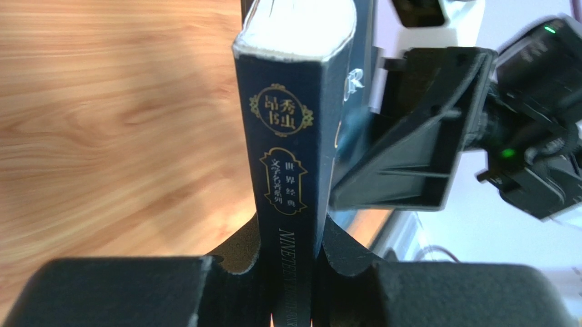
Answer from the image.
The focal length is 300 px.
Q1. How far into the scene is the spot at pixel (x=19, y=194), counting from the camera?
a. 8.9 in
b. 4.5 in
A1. a

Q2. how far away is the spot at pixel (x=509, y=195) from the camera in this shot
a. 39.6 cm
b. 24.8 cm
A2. b

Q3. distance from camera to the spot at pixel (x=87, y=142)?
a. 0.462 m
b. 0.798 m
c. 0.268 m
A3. c

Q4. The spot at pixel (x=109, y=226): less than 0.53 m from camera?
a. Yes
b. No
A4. a

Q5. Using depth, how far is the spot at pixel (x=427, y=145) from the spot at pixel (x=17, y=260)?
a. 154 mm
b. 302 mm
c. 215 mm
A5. b

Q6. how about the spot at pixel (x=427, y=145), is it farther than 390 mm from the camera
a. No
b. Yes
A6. a

